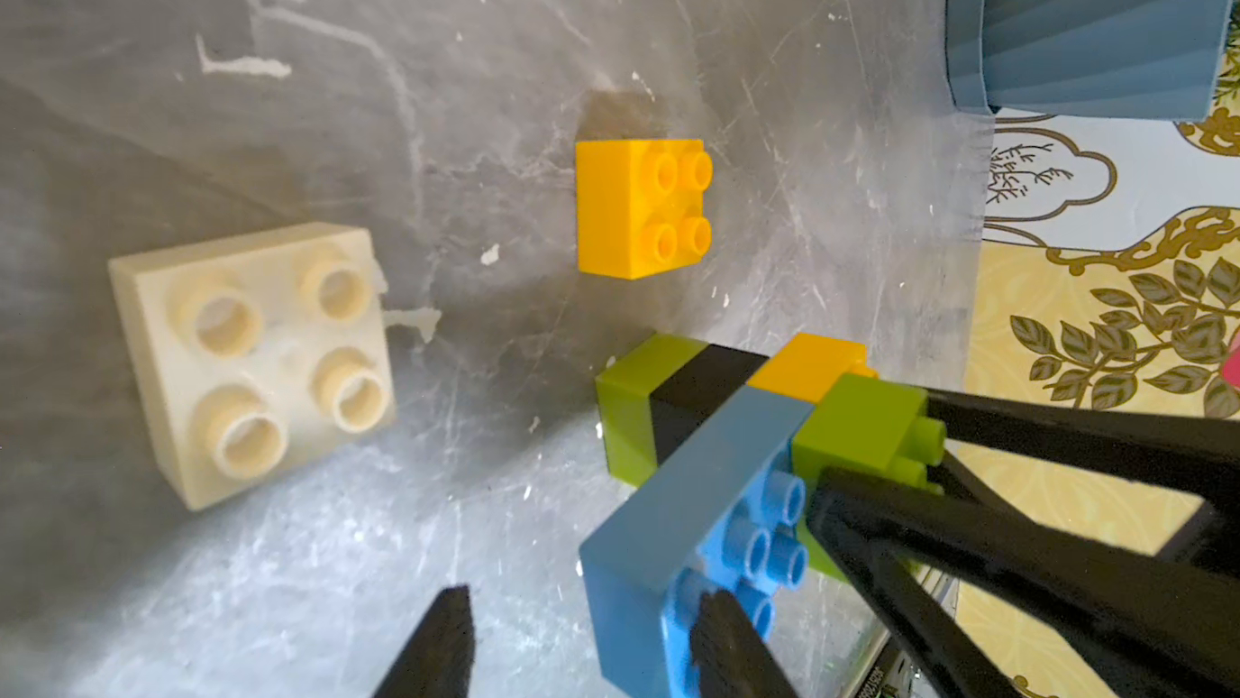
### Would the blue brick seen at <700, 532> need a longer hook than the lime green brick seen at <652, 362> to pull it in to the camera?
No.

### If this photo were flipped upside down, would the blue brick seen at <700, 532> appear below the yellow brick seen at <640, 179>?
No.

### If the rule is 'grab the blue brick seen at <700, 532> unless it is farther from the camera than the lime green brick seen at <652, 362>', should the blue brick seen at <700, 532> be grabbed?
Yes.

